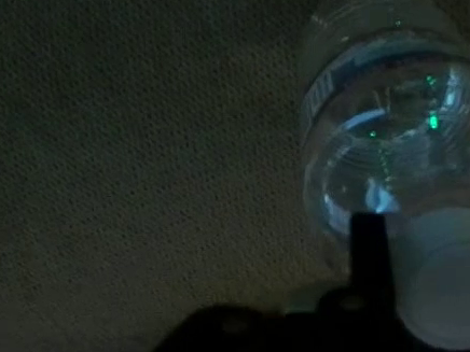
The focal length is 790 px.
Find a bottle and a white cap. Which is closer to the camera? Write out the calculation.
Bottle: at (424, 152), depth ≈ 18.3 cm
White cap: at (457, 262), depth ≈ 15.5 cm
Depths: 15.5 < 18.3
Closer: white cap
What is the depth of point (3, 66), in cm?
35.1
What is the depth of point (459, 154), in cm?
18.1
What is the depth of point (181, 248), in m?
0.392
